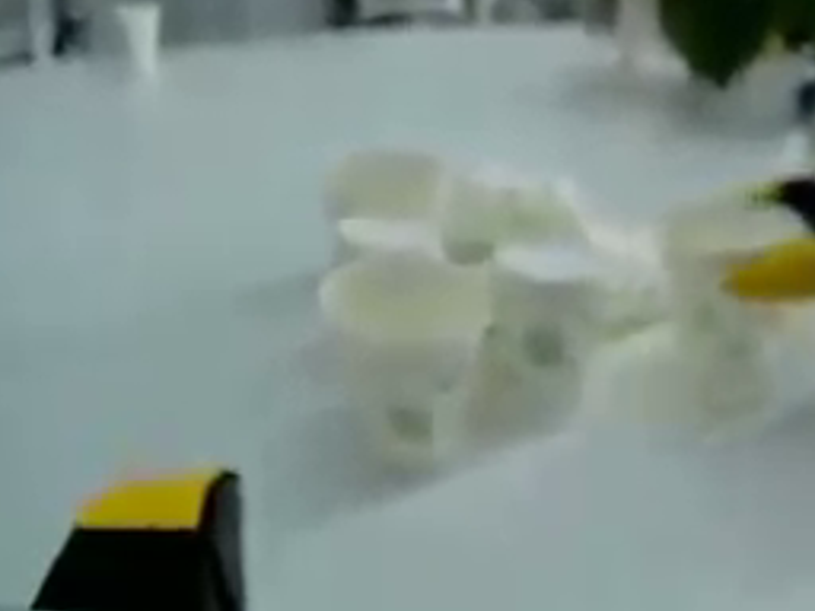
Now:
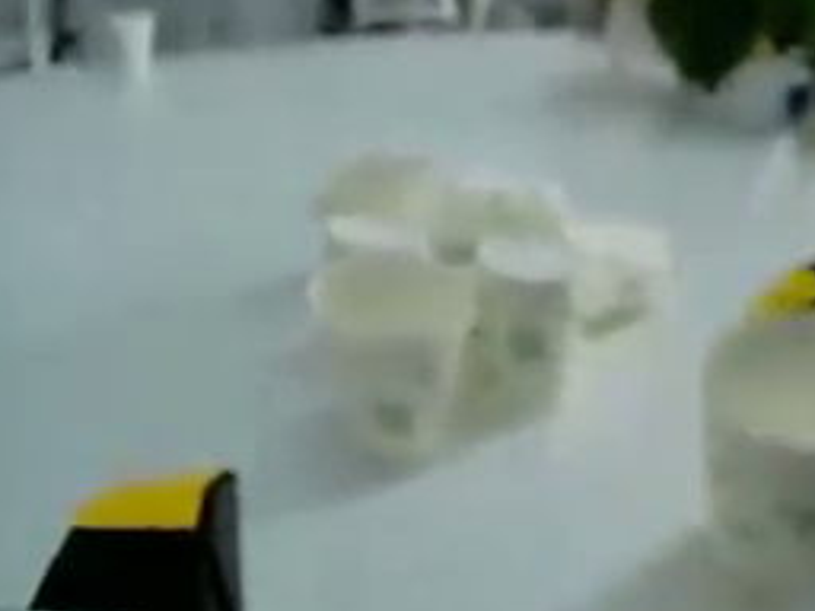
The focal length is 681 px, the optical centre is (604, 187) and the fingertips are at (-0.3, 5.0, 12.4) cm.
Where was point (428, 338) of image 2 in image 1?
[443, 341]
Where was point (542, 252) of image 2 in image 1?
[558, 253]
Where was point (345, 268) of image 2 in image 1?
[357, 269]
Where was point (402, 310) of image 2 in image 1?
[416, 311]
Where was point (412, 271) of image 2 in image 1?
[425, 271]
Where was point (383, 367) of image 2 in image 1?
[398, 370]
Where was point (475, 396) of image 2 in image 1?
[493, 400]
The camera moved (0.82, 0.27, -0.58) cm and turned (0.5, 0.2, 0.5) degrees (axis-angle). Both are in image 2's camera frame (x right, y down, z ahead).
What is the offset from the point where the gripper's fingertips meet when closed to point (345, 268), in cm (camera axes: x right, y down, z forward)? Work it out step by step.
In image 1: (357, 269)
Lens distortion: too large to triangulate
Depth ≈ 29.9 cm
Right of the camera ≈ -12.1 cm
Down from the camera ≈ 3.8 cm
Offset = (right, down, depth) − fingertips = (-12.1, 3.8, 29.9) − (-0.3, 5.0, 12.4) = (-11.8, -1.2, 17.5) cm
If I closed now, would that point be between the fingertips? no
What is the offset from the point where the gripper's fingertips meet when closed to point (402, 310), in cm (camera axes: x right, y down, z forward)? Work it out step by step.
In image 1: (416, 311)
Lens distortion: too large to triangulate
Depth ≈ 28.2 cm
Right of the camera ≈ -8.7 cm
Down from the camera ≈ 5.3 cm
Offset = (right, down, depth) − fingertips = (-8.7, 5.3, 28.2) − (-0.3, 5.0, 12.4) = (-8.4, 0.3, 15.8) cm
If I closed now, would that point be between the fingertips? no
